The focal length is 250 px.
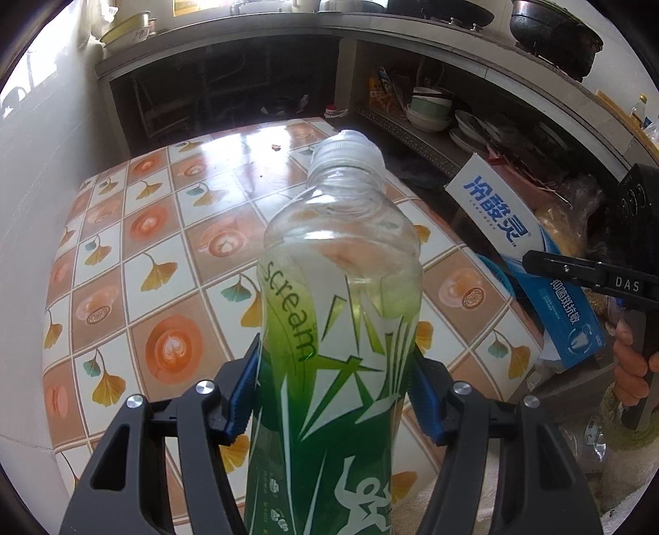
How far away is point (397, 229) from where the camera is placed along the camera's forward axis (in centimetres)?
8.8

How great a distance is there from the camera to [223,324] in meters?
0.215

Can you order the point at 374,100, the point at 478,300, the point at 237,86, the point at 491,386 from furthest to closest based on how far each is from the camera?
the point at 237,86 > the point at 374,100 > the point at 478,300 > the point at 491,386

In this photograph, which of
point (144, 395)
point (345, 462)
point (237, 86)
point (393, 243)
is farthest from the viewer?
point (237, 86)

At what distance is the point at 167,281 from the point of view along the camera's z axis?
0.767 feet

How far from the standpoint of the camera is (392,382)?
0.245 feet

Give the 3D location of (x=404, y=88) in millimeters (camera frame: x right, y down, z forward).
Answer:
(299, -759, 778)

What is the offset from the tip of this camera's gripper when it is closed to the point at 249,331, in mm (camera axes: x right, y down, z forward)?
(-71, 13, 83)

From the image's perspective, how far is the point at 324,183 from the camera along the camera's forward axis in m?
0.099

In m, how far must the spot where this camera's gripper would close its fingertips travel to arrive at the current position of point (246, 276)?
0.146

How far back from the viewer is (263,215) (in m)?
0.297

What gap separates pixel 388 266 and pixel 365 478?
70 millimetres

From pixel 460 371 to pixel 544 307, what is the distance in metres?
0.098

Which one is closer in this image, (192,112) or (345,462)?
(345,462)

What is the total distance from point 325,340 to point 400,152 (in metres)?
1.345

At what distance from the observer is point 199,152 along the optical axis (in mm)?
382

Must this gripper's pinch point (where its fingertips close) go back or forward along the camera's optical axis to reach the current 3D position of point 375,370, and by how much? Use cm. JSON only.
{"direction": "back", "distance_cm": 5.8}

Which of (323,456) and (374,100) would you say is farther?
(374,100)

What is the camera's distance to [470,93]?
0.812 meters

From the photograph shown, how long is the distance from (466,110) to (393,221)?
1211 millimetres

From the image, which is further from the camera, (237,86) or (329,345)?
(237,86)

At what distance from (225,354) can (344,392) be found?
16.4 centimetres

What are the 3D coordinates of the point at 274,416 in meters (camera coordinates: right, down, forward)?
(-0.018, 0.045, 0.072)

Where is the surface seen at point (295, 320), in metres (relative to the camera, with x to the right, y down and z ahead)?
(-0.010, 0.013, 0.074)

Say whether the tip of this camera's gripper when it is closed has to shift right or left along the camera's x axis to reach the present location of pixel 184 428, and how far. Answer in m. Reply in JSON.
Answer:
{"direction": "left", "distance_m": 0.040}

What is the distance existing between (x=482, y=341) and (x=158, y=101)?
166.7 cm

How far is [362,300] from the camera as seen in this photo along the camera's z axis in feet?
0.244
